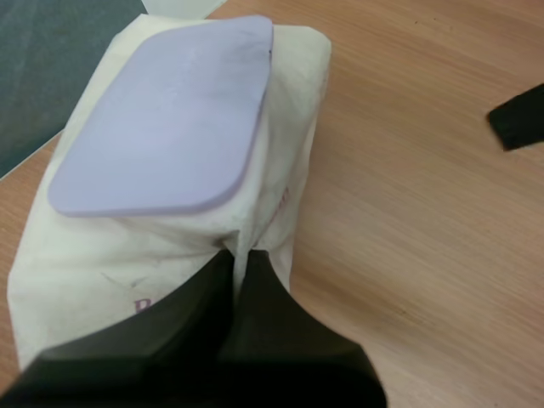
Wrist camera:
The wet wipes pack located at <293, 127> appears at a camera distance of 6 in.
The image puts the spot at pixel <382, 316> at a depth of 7 in.
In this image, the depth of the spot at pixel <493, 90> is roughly 10 in.
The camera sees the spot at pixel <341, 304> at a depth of 7 in.
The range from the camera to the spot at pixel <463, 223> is 8 in.
